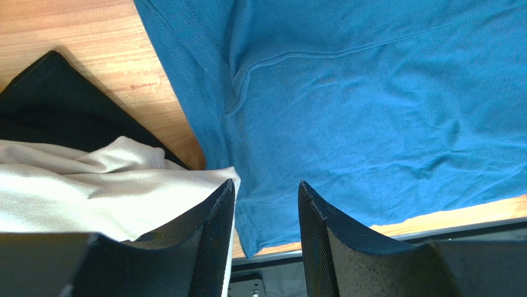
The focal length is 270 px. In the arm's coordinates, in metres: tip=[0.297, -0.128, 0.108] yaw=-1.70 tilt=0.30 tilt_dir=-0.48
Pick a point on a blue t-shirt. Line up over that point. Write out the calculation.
Blue t-shirt: at (355, 96)
Going straight down, the gripper lands at: (255, 108)
Error right in the picture ≈ 0.089 m
Error up in the picture ≈ 0.008 m
Picture right, in the arm's axes = (cos(yaw), sin(yaw)) = (cos(-1.70), sin(-1.70)) = (-0.129, -0.992)
Picture up, in the arm's axes = (-sin(yaw), cos(yaw)) = (0.992, -0.129)
Move = error right × picture right + error up × picture up = 0.089 × (-0.129, -0.992) + 0.008 × (0.992, -0.129) = (-0.004, -0.089) m
New position = tip + move = (0.297, -0.128) + (-0.004, -0.089) = (0.293, -0.217) m
Length of the move = √((-0.004)² + (-0.089)²) = 0.089 m
Lined up already (within 0.02 m)? 0.089 ≥ 0.02, so no
